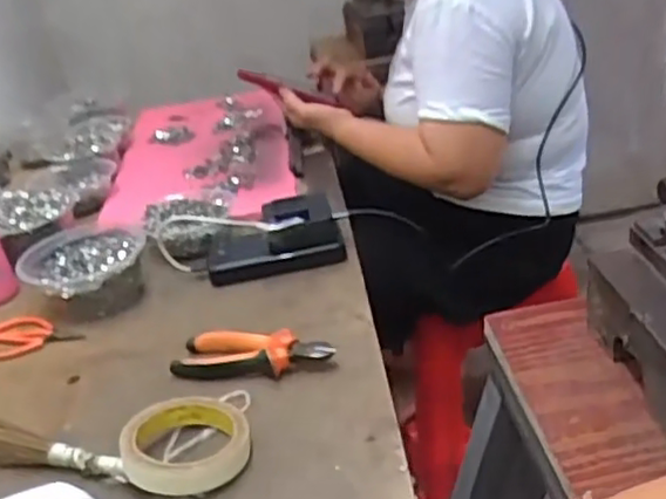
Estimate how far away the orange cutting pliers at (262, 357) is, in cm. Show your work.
Edge pixels: (172, 361), (332, 357)
Actual span across the view ≈ 14.7 cm
Apparent span = √((332 − 172)² + (361 − 357)²) = 160 px
Focal length ≈ 760 px
Distance = focal length × actual span / apparent span = 760 × 14.7 / 160 = 69.8 cm
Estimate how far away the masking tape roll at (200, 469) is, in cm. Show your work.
Edge pixels: (118, 444), (252, 444)
Actual span across the view ≈ 10.6 cm
Apparent span = 252 − 118 = 134 px
Distance = focal length × actual span / apparent span = 760 × 10.6 / 134 = 60.1 cm
